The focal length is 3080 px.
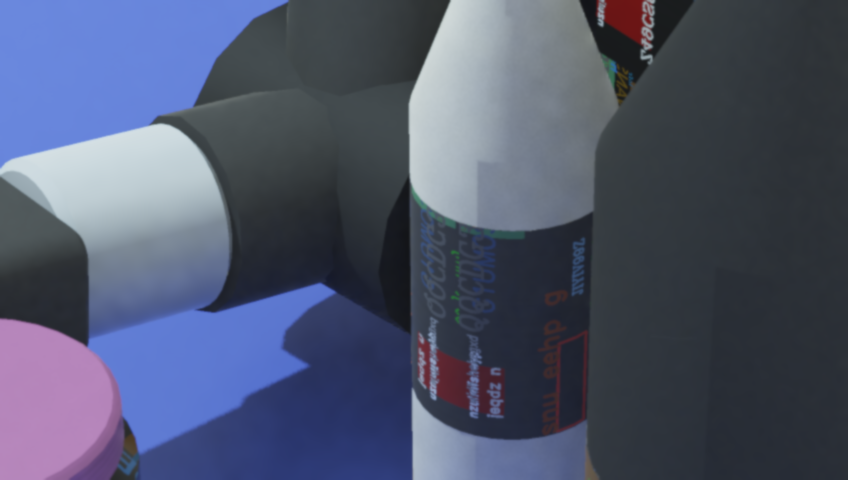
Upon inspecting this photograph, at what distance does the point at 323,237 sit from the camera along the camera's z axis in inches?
36.98

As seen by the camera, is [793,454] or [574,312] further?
[574,312]

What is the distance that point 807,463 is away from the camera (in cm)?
67.6

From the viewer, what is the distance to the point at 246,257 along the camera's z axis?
0.924 meters

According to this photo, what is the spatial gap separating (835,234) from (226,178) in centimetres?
30.9

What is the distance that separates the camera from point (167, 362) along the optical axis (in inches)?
39.94

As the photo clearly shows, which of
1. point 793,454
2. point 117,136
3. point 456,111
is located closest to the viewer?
point 793,454

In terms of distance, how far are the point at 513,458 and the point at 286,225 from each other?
0.098 m

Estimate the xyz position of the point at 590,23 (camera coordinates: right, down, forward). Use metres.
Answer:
(0.058, -0.075, 1.073)

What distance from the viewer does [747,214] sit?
649mm

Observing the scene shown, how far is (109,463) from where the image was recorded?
30.40 inches

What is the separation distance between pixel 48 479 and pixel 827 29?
0.762 feet

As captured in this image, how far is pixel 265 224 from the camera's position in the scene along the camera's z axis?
92.5 cm

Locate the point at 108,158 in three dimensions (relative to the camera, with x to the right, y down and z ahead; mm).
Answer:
(-93, -24, 911)

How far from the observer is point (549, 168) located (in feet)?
2.829

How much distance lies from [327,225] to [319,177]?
0.050 feet

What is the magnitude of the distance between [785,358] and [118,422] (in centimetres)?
19.4

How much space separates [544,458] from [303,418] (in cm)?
10.2

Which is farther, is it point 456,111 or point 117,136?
point 117,136

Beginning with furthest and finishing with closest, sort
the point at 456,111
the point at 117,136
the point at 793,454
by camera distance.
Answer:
the point at 117,136 > the point at 456,111 > the point at 793,454

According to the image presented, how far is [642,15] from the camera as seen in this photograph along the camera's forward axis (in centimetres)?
92.9

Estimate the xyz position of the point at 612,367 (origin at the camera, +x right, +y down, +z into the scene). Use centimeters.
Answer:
(4.2, 2.9, 69.3)
